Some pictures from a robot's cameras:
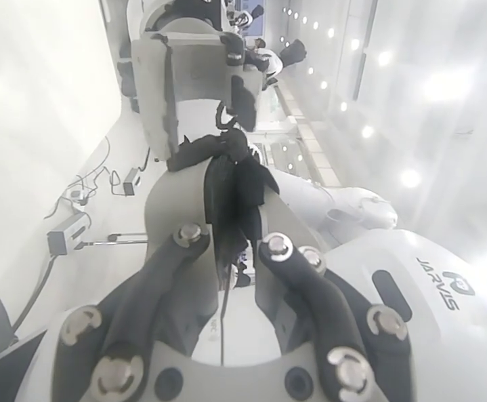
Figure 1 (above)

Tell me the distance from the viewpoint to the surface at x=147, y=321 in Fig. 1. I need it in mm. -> 71 millimetres
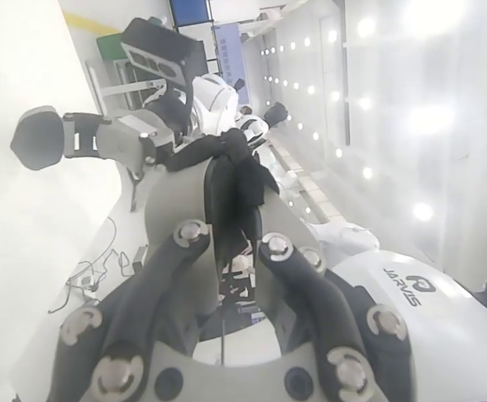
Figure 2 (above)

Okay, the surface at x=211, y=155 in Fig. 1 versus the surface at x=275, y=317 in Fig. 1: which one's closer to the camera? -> the surface at x=275, y=317 in Fig. 1
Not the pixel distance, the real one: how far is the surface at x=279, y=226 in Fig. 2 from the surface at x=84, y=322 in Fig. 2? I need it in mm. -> 63 millimetres
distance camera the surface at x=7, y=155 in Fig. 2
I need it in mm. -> 462 millimetres
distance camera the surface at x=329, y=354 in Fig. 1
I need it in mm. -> 65 millimetres
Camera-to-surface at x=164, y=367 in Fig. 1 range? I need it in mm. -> 65 millimetres
